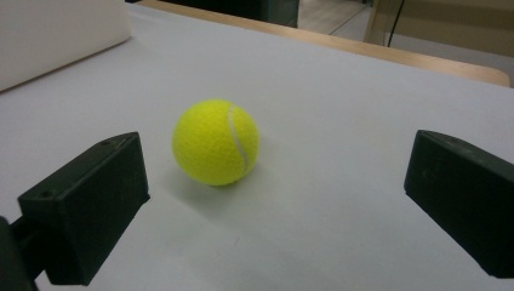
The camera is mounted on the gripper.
what is distance of the ball to the camera
Round it. -> 18 centimetres.
Quick one: is the ball under 5 centimetres wide? -> No.
distance camera the bin
Round it. -> 35 centimetres.
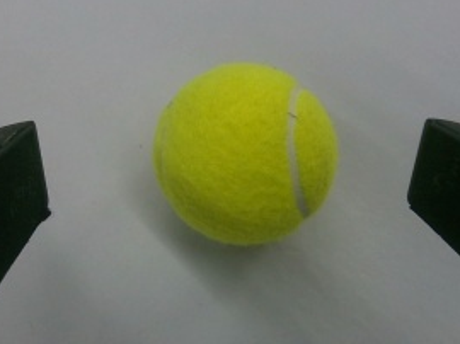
what is distance of the ball to the camera
Round it. -> 11 centimetres.
